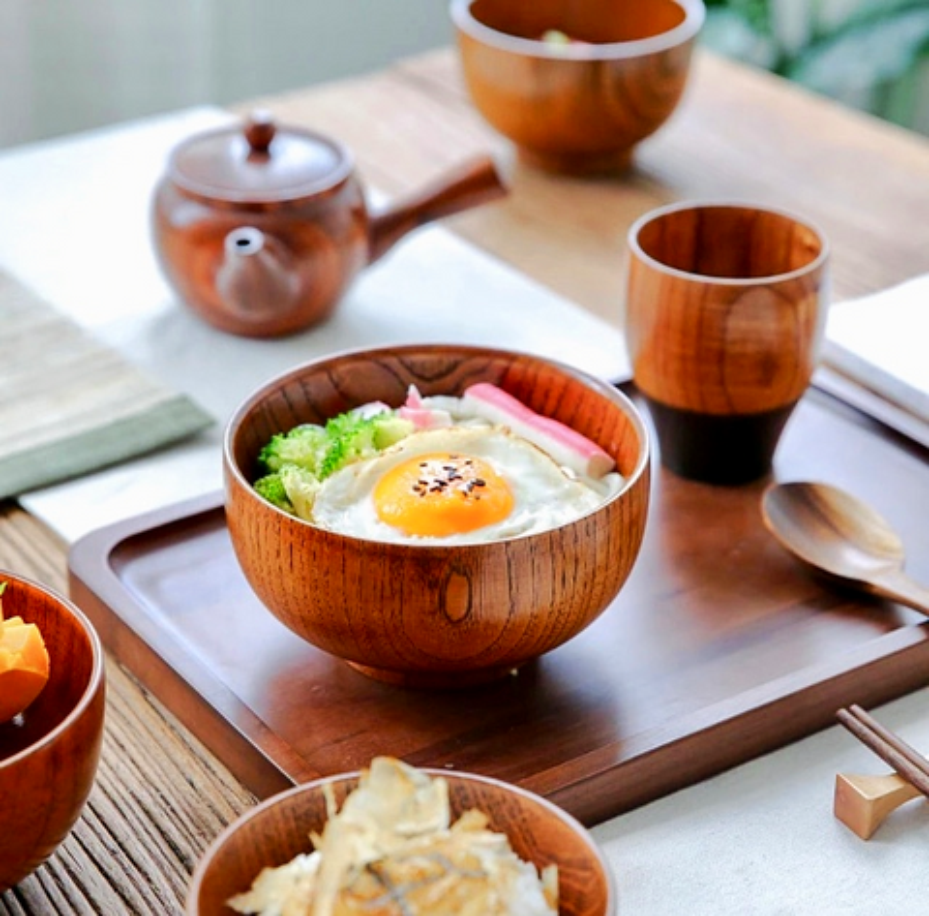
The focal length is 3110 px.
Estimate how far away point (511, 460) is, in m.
1.050
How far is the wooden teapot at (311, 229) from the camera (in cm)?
126.8
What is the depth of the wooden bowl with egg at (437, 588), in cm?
101.1
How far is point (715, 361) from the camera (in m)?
1.153
